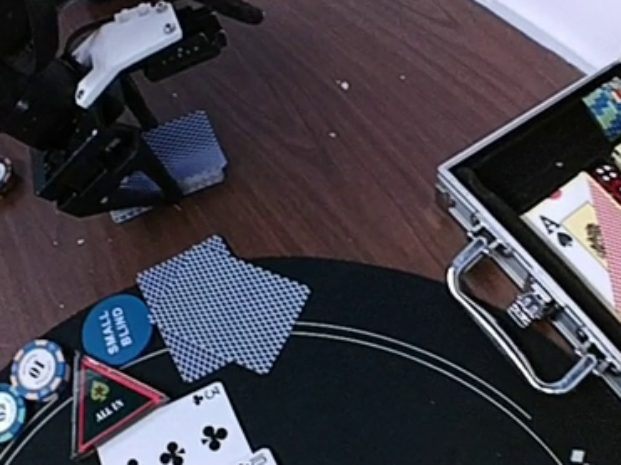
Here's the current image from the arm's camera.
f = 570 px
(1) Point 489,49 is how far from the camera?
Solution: 46.0 cm
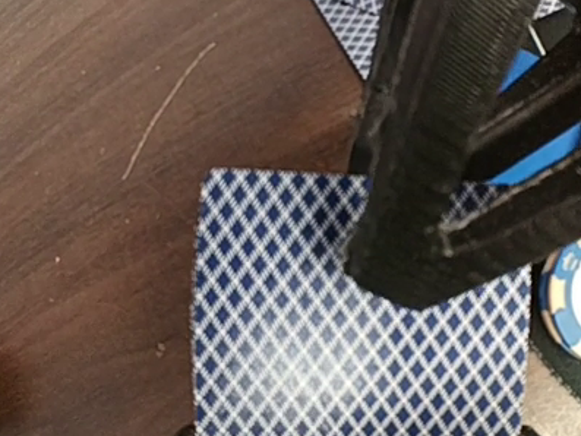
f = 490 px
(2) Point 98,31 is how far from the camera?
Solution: 17.4 cm
